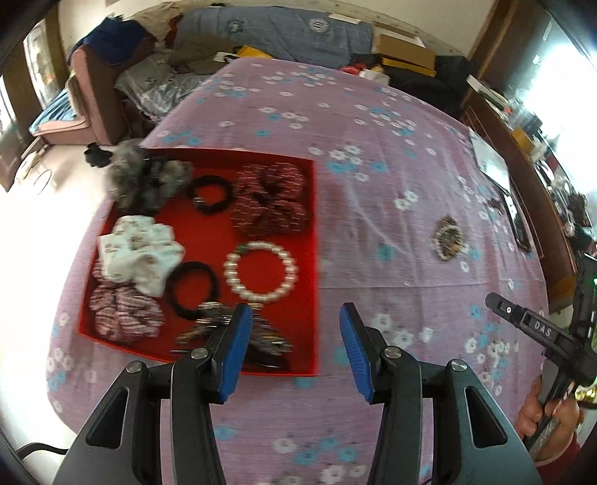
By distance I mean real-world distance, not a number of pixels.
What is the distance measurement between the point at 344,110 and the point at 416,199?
0.776ft

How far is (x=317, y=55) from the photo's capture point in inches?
41.73

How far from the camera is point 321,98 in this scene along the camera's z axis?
406 millimetres

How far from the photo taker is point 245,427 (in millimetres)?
160

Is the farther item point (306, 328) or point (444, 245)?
point (444, 245)

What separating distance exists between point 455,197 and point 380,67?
975mm

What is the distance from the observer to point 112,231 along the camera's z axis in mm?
194

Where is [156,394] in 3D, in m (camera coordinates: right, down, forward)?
(-0.052, 0.053, 0.060)

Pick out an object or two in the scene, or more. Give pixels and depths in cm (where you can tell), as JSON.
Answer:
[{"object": "pearl bracelet", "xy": [261, 272]}, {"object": "red tray", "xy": [314, 262], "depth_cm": 21.1}, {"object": "brooch-like ornament", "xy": [448, 236], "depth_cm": 28.7}]

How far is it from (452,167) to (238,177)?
1.410 ft

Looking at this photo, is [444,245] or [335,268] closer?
[335,268]

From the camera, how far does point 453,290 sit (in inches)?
10.16

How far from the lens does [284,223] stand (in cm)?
23.2

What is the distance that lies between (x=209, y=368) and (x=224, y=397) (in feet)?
0.042

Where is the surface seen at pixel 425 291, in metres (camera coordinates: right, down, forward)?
(0.160, 0.053, 0.250)

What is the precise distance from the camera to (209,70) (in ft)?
3.369

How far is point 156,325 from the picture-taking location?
170 millimetres

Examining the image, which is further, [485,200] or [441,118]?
[441,118]
